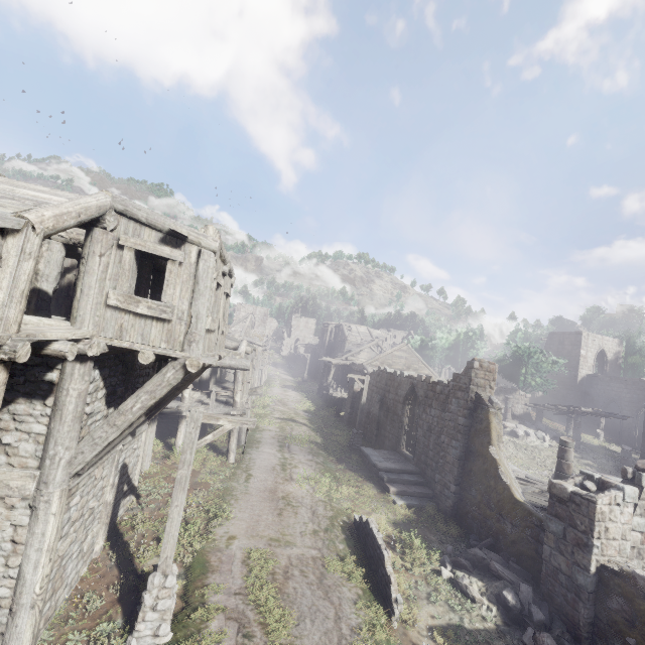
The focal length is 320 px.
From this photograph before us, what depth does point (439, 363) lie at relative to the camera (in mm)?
53875

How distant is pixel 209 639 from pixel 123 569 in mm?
3127

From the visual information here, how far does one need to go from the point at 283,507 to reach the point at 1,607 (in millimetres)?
7792

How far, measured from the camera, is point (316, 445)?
19.6 meters

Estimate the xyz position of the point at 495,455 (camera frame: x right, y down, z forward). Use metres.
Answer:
(6.81, 5.22, 12.70)

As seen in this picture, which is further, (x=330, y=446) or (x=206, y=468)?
(x=330, y=446)

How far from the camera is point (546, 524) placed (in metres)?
9.59

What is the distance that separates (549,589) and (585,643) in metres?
1.16

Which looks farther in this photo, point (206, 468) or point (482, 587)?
point (206, 468)

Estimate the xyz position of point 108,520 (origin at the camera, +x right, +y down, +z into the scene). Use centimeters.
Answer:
(-612, 566, 922)

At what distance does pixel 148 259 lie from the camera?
9.20 meters

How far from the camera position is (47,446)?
6.32 m

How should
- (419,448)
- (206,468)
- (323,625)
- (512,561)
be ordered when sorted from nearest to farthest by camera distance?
(323,625)
(512,561)
(206,468)
(419,448)

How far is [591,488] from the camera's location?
934cm

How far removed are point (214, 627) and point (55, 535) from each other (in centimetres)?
389

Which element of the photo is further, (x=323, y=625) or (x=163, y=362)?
(x=163, y=362)

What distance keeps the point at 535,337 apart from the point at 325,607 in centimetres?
7399

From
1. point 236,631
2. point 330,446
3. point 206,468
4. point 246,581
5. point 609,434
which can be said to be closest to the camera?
point 236,631

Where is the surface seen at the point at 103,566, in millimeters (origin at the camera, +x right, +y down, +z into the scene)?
(-5676, 6329, 8352)

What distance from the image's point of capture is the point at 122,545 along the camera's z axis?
29.2ft

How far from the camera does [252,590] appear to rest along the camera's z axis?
27.0ft

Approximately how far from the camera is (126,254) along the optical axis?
6.95m

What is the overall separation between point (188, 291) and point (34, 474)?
14.9 feet
